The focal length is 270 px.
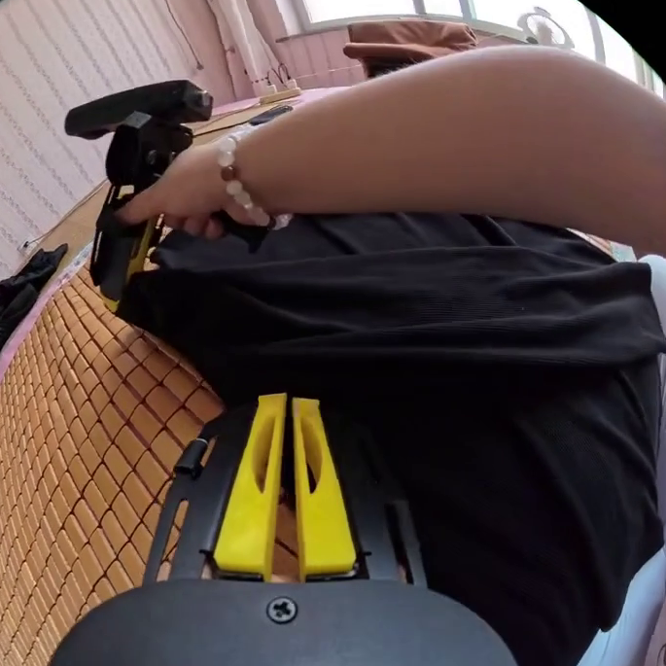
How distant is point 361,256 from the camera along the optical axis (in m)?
0.286

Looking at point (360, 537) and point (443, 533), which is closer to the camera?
point (360, 537)

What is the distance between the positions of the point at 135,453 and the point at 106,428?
60 mm

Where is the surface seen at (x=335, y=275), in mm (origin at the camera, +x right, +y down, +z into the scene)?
(4, -57, 273)

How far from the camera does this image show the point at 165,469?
0.605ft

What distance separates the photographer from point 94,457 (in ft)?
0.644

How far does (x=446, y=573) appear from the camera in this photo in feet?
0.408

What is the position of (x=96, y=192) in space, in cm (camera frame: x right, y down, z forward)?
(-114.6, -81.8, 99.7)

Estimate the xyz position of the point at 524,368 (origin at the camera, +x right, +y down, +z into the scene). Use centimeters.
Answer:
(15.0, 1.9, 18.7)

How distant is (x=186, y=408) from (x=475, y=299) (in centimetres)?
28.3

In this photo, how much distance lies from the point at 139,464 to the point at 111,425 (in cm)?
6.7

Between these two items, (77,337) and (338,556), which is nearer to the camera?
(338,556)

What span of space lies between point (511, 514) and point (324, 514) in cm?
16.3

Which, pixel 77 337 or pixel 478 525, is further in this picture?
pixel 77 337

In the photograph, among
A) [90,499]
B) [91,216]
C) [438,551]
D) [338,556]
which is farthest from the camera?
[91,216]

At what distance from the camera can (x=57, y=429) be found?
22.4cm

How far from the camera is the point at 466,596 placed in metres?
0.113

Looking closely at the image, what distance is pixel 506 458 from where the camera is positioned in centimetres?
16.1

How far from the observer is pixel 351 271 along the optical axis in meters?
0.274

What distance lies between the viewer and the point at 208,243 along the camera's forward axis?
1.177 feet

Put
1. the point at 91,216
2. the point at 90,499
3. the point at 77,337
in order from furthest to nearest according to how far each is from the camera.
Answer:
1. the point at 91,216
2. the point at 77,337
3. the point at 90,499

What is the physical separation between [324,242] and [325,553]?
313mm

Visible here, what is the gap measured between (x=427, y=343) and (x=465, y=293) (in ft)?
0.238
